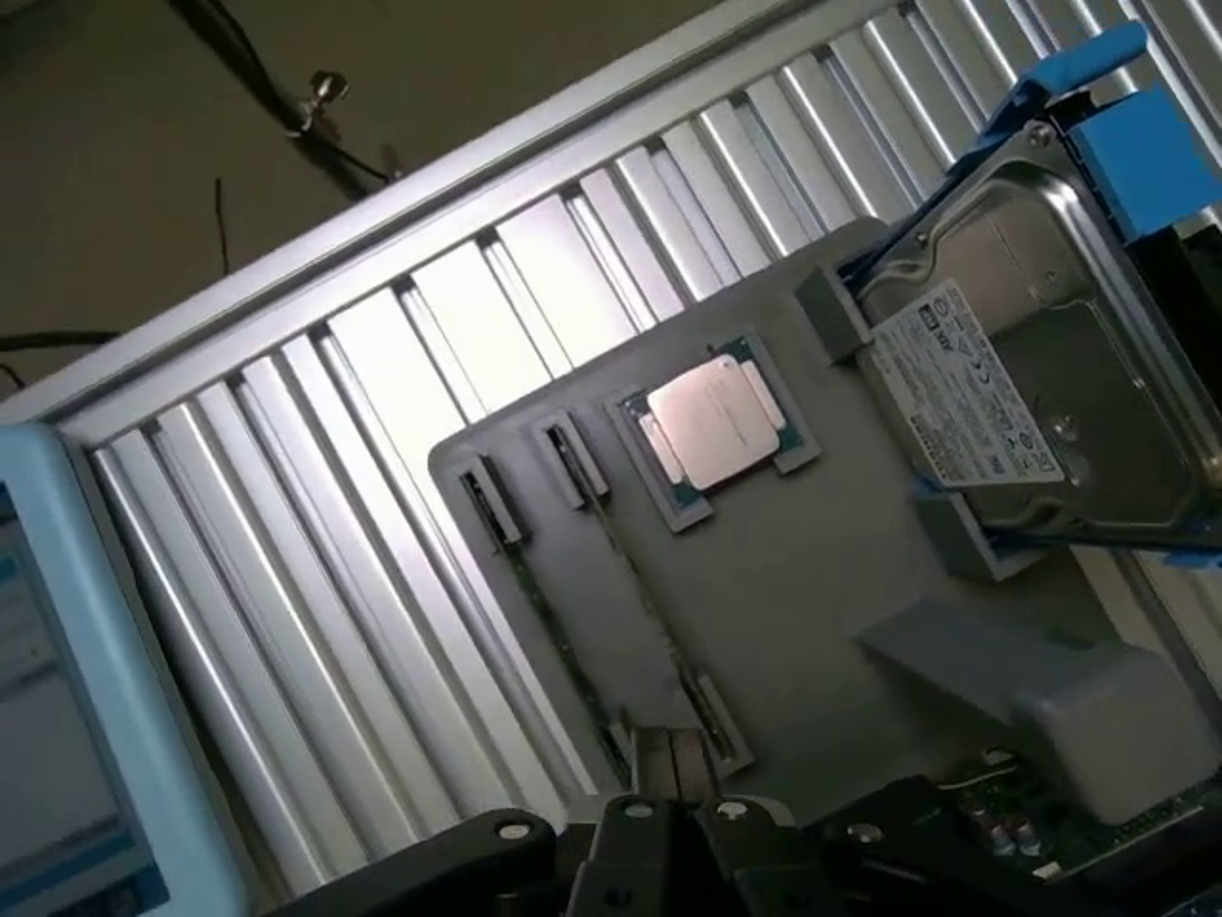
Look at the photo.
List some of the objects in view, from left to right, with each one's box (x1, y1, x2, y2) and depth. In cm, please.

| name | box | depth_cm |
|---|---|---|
| light blue tablet | [0, 426, 250, 917] | 26.6 |
| gray plastic holder | [796, 264, 1046, 583] | 26.8 |
| silver hard drive | [857, 124, 1222, 546] | 18.9 |
| gray plastic holder | [861, 600, 1222, 825] | 15.4 |
| green circuit board | [939, 757, 1222, 881] | 23.9 |

